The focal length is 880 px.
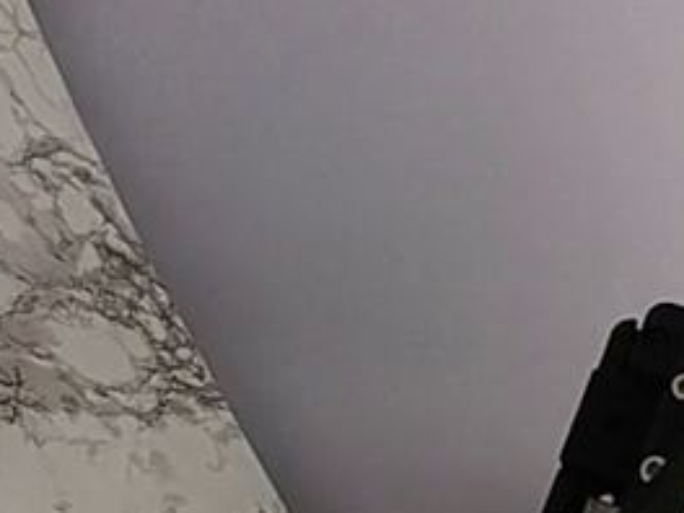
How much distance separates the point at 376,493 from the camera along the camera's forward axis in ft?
2.167

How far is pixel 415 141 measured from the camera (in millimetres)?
664

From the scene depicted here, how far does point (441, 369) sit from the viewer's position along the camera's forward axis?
653 mm

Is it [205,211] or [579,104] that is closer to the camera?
[579,104]

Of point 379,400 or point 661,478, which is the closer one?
point 661,478

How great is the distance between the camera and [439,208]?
0.658m

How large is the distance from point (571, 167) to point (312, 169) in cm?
19.8

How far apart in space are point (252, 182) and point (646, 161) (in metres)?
0.303

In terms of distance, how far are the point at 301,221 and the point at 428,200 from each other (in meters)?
0.100

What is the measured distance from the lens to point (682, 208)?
24.25 inches

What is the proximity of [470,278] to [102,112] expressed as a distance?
0.340 m

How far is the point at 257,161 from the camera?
692mm

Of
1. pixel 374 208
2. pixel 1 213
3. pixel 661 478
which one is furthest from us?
pixel 374 208

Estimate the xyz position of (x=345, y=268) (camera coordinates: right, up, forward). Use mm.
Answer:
(3, -9, 673)

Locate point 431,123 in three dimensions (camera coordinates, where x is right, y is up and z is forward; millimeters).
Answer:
(67, 102, 662)

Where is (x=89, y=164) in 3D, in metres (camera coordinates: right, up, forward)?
(-0.193, 0.073, 0.652)

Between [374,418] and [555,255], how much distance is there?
0.609ft

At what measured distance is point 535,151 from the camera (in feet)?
2.111

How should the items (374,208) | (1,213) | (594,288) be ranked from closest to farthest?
(1,213) < (594,288) < (374,208)

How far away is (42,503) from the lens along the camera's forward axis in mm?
388

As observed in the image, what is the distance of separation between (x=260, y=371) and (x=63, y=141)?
23.4 centimetres

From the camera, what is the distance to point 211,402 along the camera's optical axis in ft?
2.031

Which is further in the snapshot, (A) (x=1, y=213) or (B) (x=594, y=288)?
(B) (x=594, y=288)
